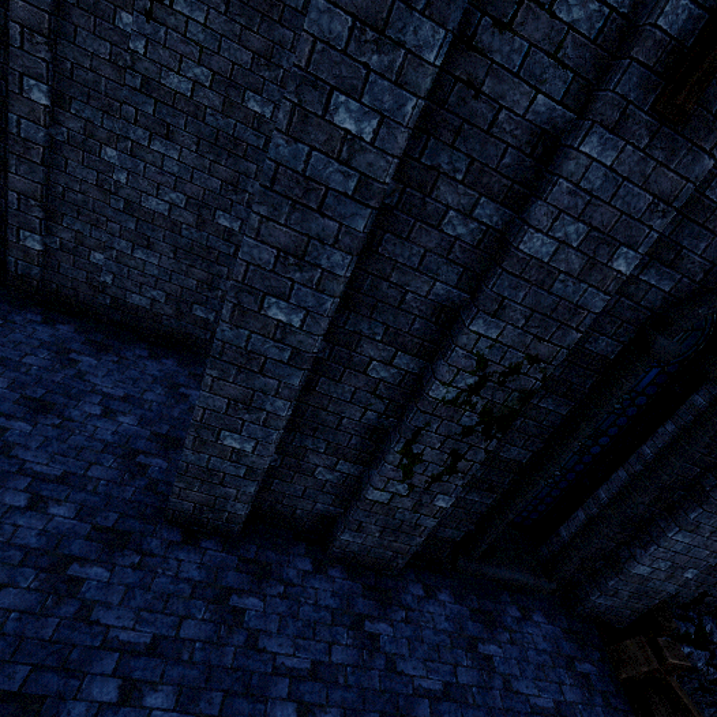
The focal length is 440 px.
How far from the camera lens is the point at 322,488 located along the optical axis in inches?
199

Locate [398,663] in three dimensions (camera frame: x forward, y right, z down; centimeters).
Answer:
(451, 44, 330)

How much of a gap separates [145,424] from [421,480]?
12.4 feet

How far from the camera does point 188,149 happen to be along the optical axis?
608cm

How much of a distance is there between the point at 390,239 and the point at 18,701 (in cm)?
451

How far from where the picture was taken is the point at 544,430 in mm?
4593

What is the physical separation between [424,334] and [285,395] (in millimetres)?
1401

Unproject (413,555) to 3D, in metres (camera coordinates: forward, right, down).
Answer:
(5.67, 0.75, 2.66)

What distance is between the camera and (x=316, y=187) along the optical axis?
316 cm

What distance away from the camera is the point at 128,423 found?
585 centimetres

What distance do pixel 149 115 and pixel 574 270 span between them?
18.2ft

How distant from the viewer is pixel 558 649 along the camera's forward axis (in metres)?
5.40

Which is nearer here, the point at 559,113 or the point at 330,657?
the point at 559,113

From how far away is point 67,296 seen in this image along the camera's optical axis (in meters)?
7.13

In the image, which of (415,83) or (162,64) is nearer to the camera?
(415,83)

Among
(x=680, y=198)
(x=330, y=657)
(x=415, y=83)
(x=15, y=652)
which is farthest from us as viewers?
(x=330, y=657)

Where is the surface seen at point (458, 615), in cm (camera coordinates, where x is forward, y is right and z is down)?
(528, 128, 327)

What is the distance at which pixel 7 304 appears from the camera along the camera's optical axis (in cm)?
684

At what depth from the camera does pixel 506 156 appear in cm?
329

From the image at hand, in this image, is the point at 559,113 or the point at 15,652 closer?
the point at 559,113

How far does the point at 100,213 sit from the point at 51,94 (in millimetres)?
1390

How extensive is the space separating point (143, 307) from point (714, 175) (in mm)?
7309

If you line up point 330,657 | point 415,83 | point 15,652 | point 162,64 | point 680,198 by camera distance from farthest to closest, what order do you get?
1. point 162,64
2. point 330,657
3. point 15,652
4. point 680,198
5. point 415,83
